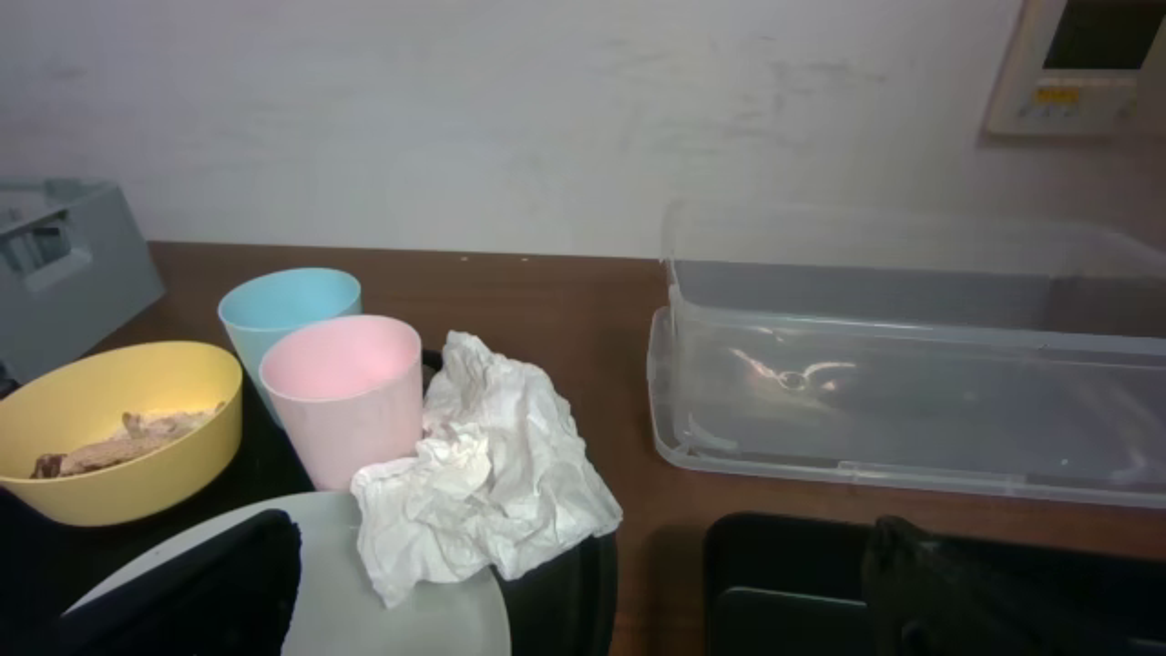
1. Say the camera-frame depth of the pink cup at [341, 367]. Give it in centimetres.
32.7 cm.
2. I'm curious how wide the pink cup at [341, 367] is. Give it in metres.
0.070 m.
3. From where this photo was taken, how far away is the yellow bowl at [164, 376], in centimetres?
36.6 cm.
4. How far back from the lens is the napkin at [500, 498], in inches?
10.4 in.
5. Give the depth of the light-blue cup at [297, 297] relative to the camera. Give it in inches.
14.7 in.
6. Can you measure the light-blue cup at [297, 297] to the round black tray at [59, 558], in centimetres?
17.5 cm.
